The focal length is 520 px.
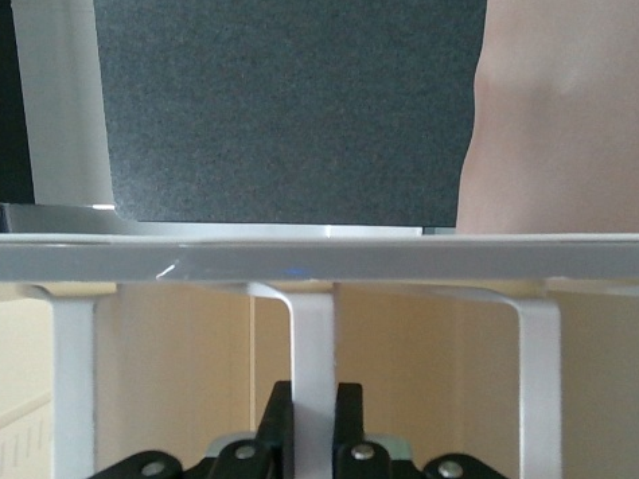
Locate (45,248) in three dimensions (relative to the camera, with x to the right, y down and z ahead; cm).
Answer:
(-7.5, 0.2, 14.6)

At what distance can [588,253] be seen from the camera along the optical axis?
0.453ft

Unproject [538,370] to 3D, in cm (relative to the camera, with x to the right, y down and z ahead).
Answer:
(6.3, 3.8, 14.7)

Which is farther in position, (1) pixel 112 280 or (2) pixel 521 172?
(2) pixel 521 172

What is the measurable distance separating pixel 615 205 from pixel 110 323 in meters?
0.249

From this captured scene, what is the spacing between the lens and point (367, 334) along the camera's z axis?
0.218 m

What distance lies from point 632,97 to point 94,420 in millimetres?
275

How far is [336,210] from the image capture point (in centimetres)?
270.8

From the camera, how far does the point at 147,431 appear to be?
18.0 cm

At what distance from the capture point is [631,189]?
0.253 meters

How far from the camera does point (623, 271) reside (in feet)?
0.455

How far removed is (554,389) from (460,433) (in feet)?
0.232

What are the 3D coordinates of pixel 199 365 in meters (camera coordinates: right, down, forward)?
(-0.050, 0.053, 0.222)

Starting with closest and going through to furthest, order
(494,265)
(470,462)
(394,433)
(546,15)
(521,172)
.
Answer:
(470,462) < (494,265) < (394,433) < (546,15) < (521,172)

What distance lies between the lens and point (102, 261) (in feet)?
0.472

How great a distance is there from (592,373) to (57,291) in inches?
7.71

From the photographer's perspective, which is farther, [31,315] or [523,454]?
[31,315]

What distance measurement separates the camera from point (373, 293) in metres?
0.214

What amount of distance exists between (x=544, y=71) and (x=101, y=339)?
0.341 meters

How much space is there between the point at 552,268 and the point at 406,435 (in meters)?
0.114

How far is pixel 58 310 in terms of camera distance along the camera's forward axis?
0.151 meters

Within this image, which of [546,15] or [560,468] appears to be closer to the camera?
[560,468]

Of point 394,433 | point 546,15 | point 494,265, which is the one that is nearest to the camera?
point 494,265
